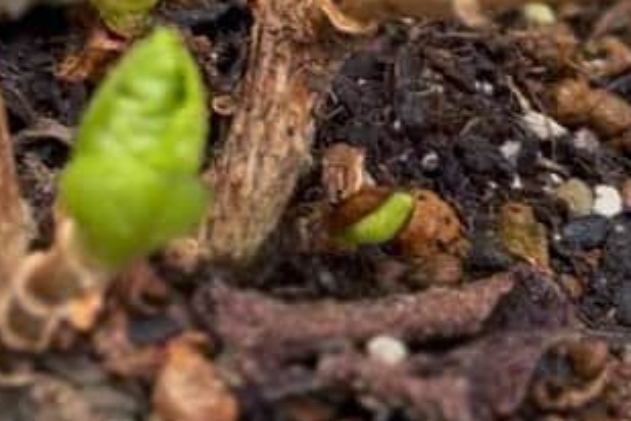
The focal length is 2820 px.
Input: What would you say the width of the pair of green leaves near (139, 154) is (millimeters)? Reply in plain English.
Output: For the pair of green leaves near (139, 154), the width is 12 millimeters.
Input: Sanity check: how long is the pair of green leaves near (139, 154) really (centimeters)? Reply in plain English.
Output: Measured end to end, the pair of green leaves near (139, 154) is approximately 2.3 centimeters.
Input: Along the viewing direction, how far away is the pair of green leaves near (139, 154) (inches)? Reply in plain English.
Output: From the lens, the pair of green leaves near (139, 154) is about 10.3 inches away.
